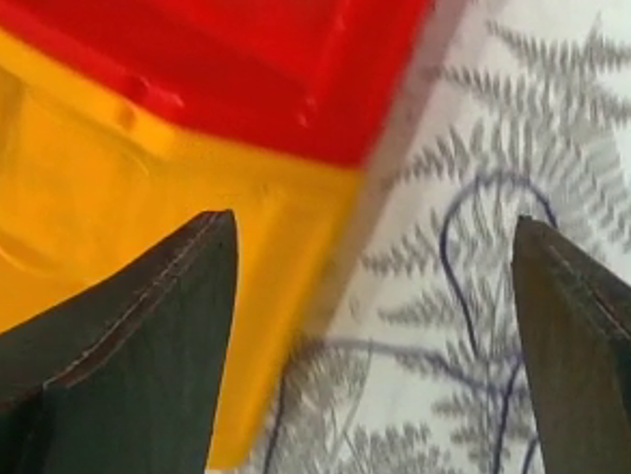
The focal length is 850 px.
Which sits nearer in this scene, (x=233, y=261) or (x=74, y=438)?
(x=74, y=438)

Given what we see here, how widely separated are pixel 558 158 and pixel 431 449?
0.378 feet

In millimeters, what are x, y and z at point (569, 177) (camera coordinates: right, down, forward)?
(83, -19, 271)

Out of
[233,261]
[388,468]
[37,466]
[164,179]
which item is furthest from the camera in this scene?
[164,179]

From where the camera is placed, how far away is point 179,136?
0.244 meters

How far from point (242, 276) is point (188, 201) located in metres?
0.070

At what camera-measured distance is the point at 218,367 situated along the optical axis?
14.5cm

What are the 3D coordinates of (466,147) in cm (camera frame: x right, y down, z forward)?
(5.2, -3.1, 28.5)

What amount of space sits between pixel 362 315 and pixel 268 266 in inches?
2.06

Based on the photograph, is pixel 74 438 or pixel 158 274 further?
pixel 158 274

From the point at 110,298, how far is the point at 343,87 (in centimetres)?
16.5

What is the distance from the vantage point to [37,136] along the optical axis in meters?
0.369

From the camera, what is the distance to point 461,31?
0.278 meters

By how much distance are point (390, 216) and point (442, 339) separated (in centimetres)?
4.7

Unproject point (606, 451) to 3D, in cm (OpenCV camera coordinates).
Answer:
(3.1, 2.3, 9.0)

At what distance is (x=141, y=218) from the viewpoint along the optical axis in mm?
352

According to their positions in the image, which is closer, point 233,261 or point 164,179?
point 233,261

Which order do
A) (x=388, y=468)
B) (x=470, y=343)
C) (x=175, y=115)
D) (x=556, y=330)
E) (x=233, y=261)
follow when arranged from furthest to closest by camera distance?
(x=388, y=468) > (x=470, y=343) > (x=175, y=115) > (x=233, y=261) > (x=556, y=330)

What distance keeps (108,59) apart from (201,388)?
146 millimetres

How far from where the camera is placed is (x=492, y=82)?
0.908 ft

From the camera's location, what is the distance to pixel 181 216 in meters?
0.343

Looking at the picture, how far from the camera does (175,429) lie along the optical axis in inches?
4.47

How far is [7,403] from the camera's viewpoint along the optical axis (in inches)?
2.75
